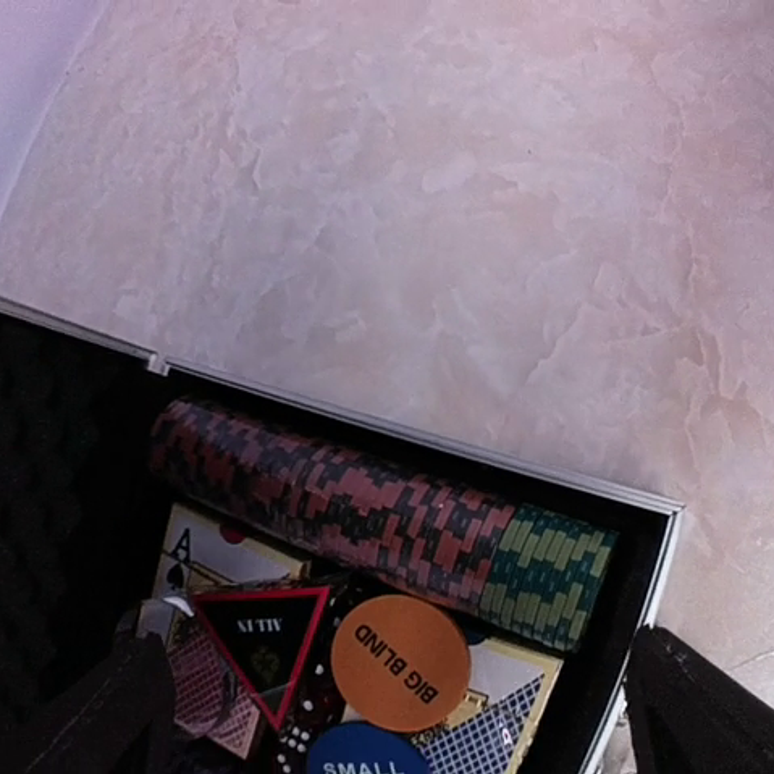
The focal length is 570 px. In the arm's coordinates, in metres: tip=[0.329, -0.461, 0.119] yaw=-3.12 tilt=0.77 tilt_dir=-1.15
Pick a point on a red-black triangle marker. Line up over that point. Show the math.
Red-black triangle marker: at (264, 629)
Going straight down, the gripper lands at: (479, 612)
Gap right in the picture ≈ -0.078 m
Gap up in the picture ≈ -0.009 m
Picture right, in the arm's axes = (cos(yaw), sin(yaw)) = (cos(-3.12), sin(-3.12)) = (-1.000, -0.022)
Picture up, in the arm's axes = (-sin(yaw), cos(yaw)) = (0.022, -1.000)
Move = gap right × picture right + gap up × picture up = -0.078 × (-1.000, -0.022) + (-0.009) × (0.022, -1.000) = (0.078, 0.011) m
Goal = tip + move = (0.329, -0.461) + (0.078, 0.011) = (0.407, -0.450) m
Distance to move = √(0.078² + 0.011²) = 0.079 m
Lined up before the move (within 0.02 m)? 0.079 ≥ 0.02, so no
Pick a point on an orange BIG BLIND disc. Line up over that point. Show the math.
Orange BIG BLIND disc: at (399, 655)
Going straight down, the gripper lands at: (479, 612)
Gap right in the picture ≈ -0.029 m
Gap up in the picture ≈ -0.016 m
Picture right, in the arm's axes = (cos(yaw), sin(yaw)) = (cos(-3.12), sin(-3.12)) = (-1.000, -0.022)
Picture up, in the arm's axes = (-sin(yaw), cos(yaw)) = (0.022, -1.000)
Move = gap right × picture right + gap up × picture up = -0.029 × (-1.000, -0.022) + (-0.016) × (0.022, -1.000) = (0.029, 0.017) m
Goal = tip + move = (0.329, -0.461) + (0.029, 0.017) = (0.358, -0.444) m
Distance to move = √(0.029² + 0.017²) = 0.034 m
Lined up before the move (within 0.02 m)? 0.034 ≥ 0.02, so no
